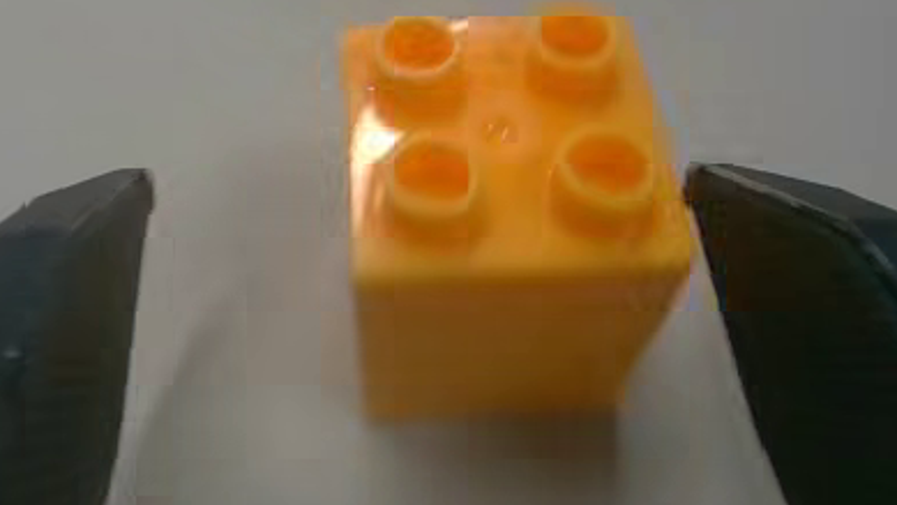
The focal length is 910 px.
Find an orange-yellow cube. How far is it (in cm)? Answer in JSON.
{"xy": [522, 236], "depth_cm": 8.2}
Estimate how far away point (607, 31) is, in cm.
9.2
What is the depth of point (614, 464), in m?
0.10
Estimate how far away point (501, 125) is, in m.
0.09
